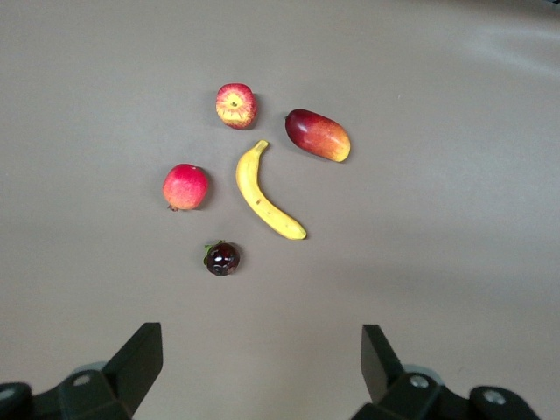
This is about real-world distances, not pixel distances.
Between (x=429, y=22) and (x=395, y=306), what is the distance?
1.683 ft

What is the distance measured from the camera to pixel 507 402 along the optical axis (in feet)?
0.306

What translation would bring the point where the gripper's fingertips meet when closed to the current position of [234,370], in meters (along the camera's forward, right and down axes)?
(0.505, -0.086, 0.249)

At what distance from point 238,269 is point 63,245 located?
348mm

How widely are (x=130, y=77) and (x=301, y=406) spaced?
27.98 inches

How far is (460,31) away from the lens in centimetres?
58.3

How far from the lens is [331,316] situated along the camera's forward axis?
2.126ft

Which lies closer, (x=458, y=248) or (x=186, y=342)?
(x=458, y=248)

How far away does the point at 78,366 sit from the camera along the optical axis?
684 mm

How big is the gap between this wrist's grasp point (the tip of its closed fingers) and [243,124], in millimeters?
468

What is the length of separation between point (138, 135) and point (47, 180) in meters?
0.202

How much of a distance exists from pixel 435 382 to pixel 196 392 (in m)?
0.686

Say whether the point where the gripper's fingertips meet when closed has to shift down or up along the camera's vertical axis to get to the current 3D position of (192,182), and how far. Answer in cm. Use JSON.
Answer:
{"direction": "up", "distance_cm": 11.5}

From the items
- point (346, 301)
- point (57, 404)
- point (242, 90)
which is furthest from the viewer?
point (346, 301)

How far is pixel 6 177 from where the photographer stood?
0.648 meters

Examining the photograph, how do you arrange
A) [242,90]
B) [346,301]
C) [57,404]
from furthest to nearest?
[346,301], [242,90], [57,404]

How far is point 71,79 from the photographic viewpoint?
62.3 centimetres

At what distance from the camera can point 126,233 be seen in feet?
2.132

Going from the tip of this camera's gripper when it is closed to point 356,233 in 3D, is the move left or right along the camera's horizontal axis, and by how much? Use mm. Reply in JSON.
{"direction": "right", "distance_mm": 147}

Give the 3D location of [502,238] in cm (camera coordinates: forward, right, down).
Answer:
(61.6, 40.3, 4.5)

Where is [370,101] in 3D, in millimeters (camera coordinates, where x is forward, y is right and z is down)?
(603, 156, -199)

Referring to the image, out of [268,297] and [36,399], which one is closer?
[36,399]

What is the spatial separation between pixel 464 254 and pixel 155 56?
672mm

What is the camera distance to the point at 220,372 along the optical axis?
2.203ft

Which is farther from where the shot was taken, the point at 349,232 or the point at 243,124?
the point at 349,232

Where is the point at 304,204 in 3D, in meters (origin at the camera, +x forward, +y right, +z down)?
(0.629, 0.039, -0.017)

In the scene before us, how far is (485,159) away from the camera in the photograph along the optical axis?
603 mm
